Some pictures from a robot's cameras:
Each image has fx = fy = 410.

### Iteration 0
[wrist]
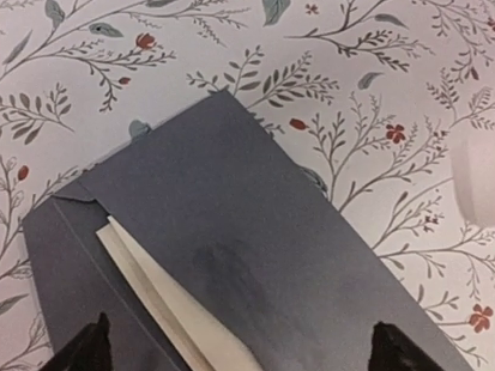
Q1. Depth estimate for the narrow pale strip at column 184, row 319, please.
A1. about 16.6 centimeters

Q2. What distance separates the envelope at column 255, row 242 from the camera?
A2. about 18.8 centimeters


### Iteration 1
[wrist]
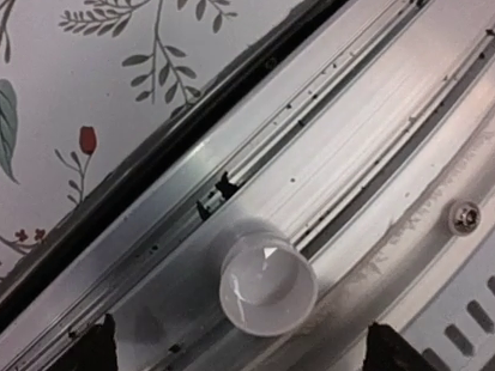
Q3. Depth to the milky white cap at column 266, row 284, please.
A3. about 11.7 centimeters

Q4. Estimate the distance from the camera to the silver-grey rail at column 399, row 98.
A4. about 11.9 centimeters

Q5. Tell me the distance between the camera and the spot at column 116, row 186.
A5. about 11.8 centimeters

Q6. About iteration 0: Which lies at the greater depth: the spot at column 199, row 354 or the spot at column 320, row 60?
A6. the spot at column 320, row 60

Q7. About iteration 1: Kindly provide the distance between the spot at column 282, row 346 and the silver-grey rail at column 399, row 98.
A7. about 8.4 centimeters


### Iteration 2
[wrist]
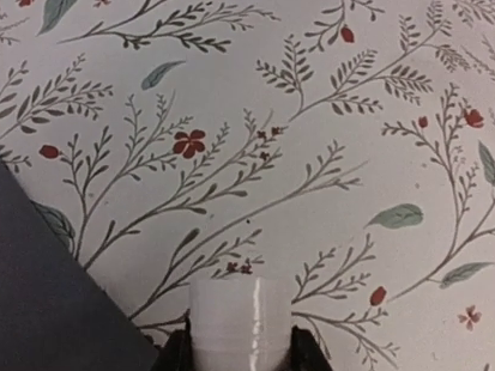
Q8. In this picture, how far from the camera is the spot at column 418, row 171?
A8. about 17.4 centimeters

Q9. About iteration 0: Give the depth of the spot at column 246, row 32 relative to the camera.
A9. about 24.0 centimeters

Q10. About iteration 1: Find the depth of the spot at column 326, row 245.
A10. about 11.9 centimeters

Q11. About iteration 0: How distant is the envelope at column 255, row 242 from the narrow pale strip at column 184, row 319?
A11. about 4.9 centimeters

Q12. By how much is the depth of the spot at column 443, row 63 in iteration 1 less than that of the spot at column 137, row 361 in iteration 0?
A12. 4.7 centimeters

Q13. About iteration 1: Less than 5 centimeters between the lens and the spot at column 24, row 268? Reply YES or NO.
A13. NO

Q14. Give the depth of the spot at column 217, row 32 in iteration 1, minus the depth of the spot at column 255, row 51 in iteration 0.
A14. -12.0 centimeters

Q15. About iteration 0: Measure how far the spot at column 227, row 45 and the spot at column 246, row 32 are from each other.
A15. about 1.7 centimeters

